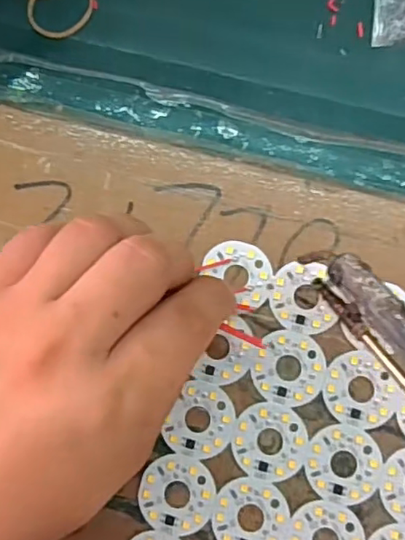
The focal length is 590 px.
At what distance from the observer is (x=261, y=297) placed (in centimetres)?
25.4

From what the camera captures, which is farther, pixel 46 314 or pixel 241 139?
pixel 241 139

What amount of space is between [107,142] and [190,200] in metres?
0.046

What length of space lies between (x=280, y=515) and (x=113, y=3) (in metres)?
0.239

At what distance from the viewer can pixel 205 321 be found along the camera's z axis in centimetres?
20.0

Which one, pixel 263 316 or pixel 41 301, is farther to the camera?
pixel 263 316

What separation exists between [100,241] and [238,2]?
15.0 cm

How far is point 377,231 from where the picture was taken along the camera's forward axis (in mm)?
259

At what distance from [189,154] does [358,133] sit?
0.254 feet

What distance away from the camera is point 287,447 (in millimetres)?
249

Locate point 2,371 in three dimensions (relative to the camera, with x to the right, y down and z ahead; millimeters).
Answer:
(-60, 31, 175)

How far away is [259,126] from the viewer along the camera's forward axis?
265 millimetres

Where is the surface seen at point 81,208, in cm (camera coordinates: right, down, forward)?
(-5.4, -2.7, 25.7)

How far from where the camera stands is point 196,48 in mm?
268

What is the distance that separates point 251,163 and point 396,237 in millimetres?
70

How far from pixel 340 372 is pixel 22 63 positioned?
0.199 meters

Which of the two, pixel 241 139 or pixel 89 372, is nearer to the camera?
pixel 89 372

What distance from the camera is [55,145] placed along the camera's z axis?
257 mm

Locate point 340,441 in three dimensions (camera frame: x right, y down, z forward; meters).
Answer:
(0.056, 0.070, 0.250)

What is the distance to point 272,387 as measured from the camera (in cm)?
25.1

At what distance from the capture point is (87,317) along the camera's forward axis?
179mm
